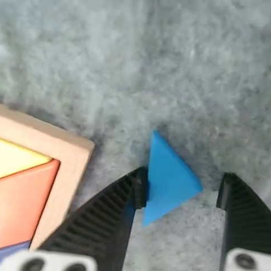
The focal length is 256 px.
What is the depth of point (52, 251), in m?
0.077
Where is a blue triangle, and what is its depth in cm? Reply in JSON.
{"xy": [169, 180], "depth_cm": 11.0}
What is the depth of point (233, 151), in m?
0.112
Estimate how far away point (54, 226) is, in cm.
12.1
